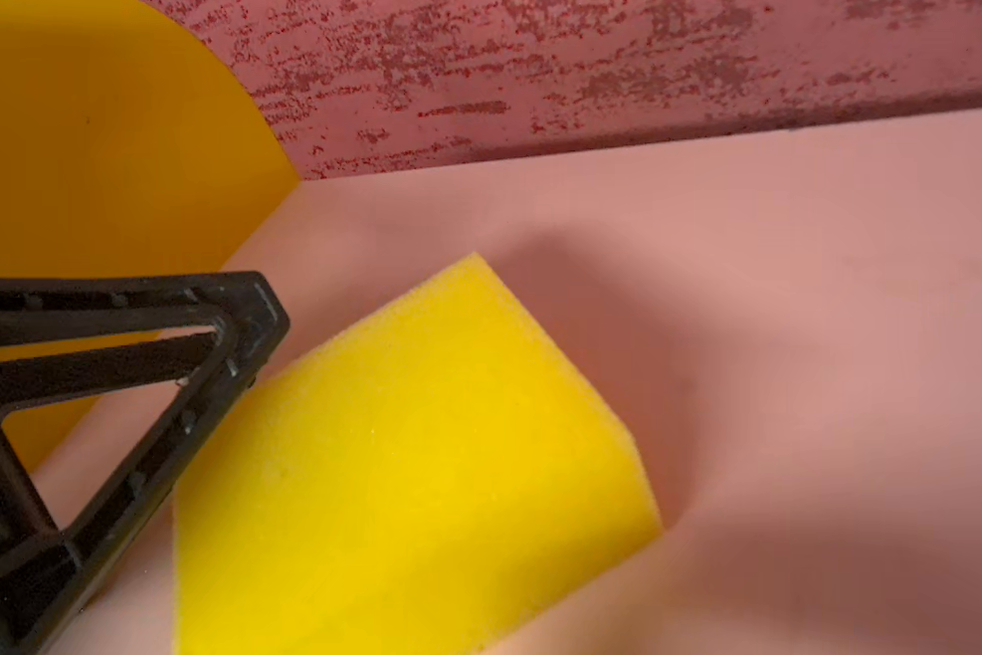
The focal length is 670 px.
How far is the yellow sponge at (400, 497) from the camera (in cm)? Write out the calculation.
Physical span ≈ 8.4 cm
Edge pixels: (175, 641), (585, 379)
Span in the image = √((585 − 175)² + (641 − 379)²) = 487 px
Depth = focal length × physical span / span in the image = 670 × 8.4 / 487 = 11.6 cm
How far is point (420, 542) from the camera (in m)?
0.109
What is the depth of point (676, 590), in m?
0.112
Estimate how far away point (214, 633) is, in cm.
11.5
